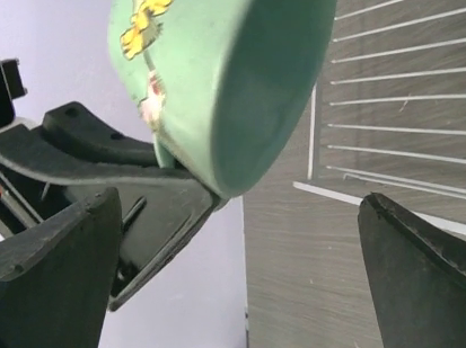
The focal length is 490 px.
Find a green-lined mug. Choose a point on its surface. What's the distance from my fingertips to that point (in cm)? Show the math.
Where the fingertips would meet: at (239, 202), depth ≈ 14.9 cm
Green-lined mug: at (223, 5), depth ≈ 13.4 cm
Forward = object depth − fingertip depth = 13.4 − 14.9 = -1.5 cm
Right of the fingertips ≈ -0.4 cm
Down from the fingertips ≈ -5.6 cm
Straight-line distance = √(forward² + right² + down²) = √((-1.5)² + (-0.4)² + (-5.6)²) = 5.8 cm
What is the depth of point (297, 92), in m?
0.20
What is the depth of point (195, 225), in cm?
19.9
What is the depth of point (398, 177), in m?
0.51
